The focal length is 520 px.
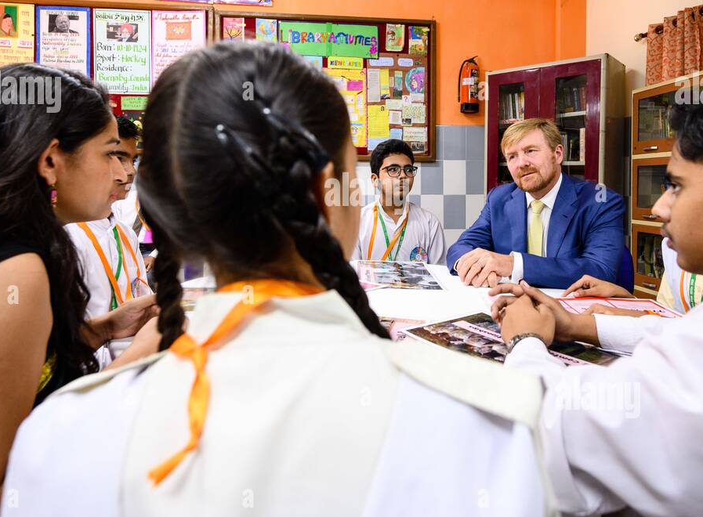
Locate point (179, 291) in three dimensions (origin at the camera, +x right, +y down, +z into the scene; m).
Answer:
(-0.26, 0.05, 0.80)

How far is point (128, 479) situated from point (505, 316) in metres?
0.94

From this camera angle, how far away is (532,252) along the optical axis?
2.66 m

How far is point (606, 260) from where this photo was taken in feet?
7.50

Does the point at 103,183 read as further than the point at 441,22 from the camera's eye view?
No

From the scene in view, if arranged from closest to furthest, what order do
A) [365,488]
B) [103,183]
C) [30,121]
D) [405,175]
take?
[365,488] → [30,121] → [103,183] → [405,175]

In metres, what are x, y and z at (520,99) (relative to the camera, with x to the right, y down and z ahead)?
(1.33, -1.25, 4.02)

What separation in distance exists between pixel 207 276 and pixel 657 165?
11.1 ft

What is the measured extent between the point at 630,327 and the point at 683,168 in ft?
1.56

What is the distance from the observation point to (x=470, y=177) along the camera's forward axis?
4.42 metres

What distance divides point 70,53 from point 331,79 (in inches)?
164

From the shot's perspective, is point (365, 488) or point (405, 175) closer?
point (365, 488)

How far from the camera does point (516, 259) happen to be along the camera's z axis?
2.11 m

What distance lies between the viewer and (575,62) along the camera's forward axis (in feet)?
12.0

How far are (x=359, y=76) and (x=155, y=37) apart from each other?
5.34ft

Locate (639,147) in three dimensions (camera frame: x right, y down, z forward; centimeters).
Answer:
(192, -74, 341)

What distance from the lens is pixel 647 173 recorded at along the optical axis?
3.40 meters

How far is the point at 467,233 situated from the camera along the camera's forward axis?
2.87 m

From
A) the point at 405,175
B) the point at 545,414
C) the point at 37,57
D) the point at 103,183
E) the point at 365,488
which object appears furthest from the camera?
the point at 37,57

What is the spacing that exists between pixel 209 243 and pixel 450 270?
1.82m

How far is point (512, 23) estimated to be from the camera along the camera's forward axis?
4.33m

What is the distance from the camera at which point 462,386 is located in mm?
540
